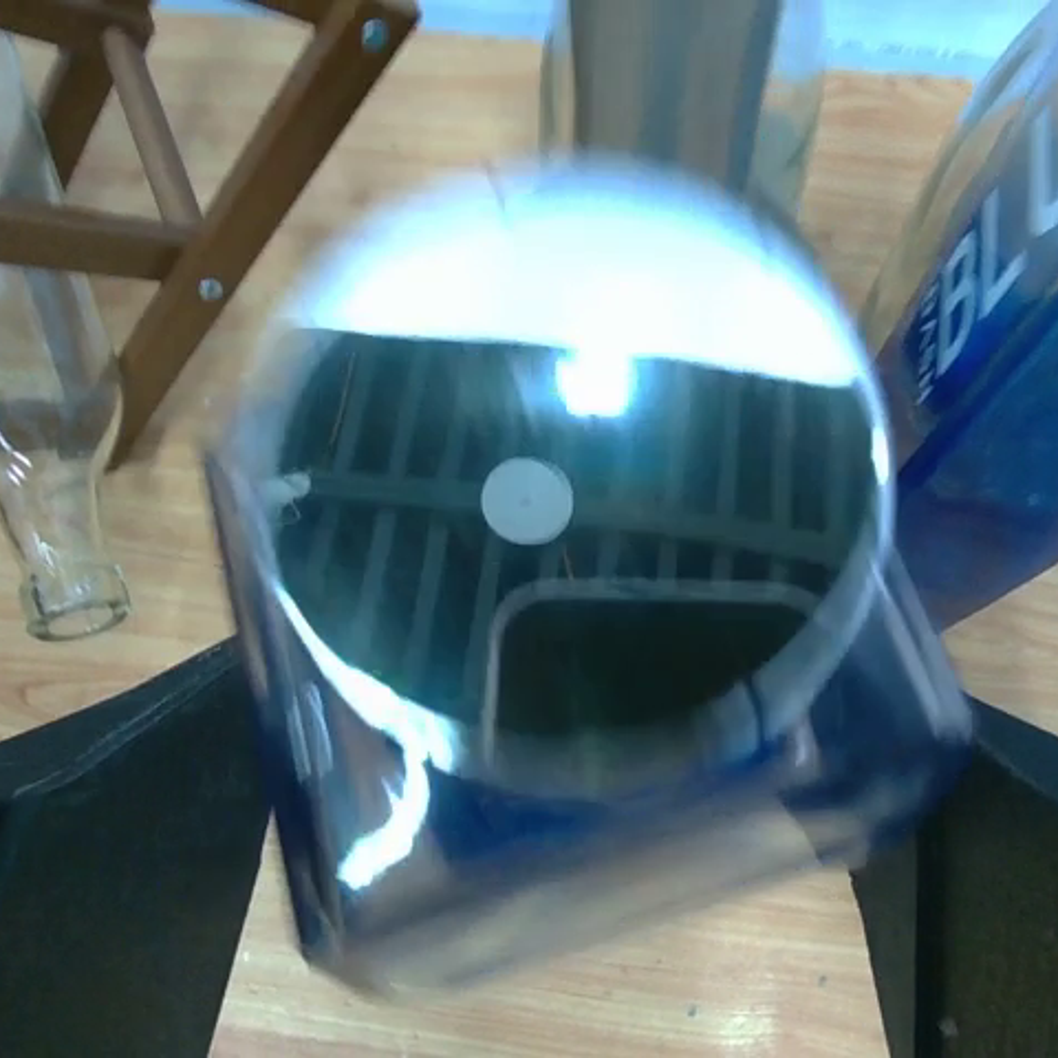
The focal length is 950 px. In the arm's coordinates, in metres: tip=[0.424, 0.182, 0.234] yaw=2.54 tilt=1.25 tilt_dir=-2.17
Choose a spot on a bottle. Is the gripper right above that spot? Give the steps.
Bottle: at (1, 336)
Going straight down, the gripper lands at: (590, 794)
Error right in the image ~ -0.187 m
Error up in the image ~ 0.133 m
Image right, in the arm's axes = (cos(yaw), sin(yaw)) = (cos(2.54), sin(2.54)) = (-0.824, 0.566)
Image up, in the arm's axes = (-sin(yaw), cos(yaw)) = (-0.566, -0.824)
Move = error right * image right + error up * image up = -0.187 * (-0.824, 0.566) + 0.133 * (-0.566, -0.824) = (0.079, -0.215) m
Target = tip + move = (0.424, 0.182) + (0.079, -0.215) = (0.503, -0.033) m
Length of the move = sqrt(0.079**2 + (-0.215)**2) = 0.229 m
Lined up (within 0.02 m)? 0.229 >= 0.02, so no
